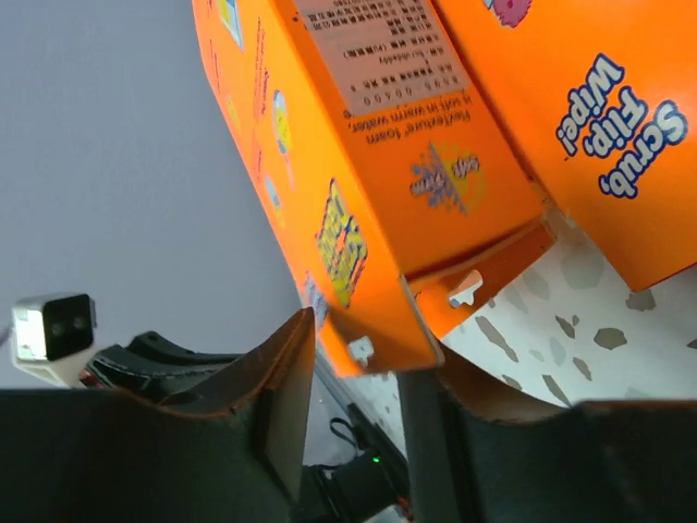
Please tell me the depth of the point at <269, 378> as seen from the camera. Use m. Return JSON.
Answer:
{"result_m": 0.087}
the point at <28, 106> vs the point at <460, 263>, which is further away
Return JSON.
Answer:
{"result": "point at <28, 106>"}
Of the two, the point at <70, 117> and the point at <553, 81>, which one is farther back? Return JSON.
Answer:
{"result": "point at <70, 117>"}
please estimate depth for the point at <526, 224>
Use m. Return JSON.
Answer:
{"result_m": 0.099}
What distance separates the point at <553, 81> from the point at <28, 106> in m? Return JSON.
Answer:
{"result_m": 0.588}
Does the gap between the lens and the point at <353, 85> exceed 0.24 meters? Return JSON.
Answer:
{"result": false}
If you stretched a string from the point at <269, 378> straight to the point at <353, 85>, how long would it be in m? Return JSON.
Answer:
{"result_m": 0.068}
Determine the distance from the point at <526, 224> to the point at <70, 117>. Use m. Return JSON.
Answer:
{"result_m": 0.576}
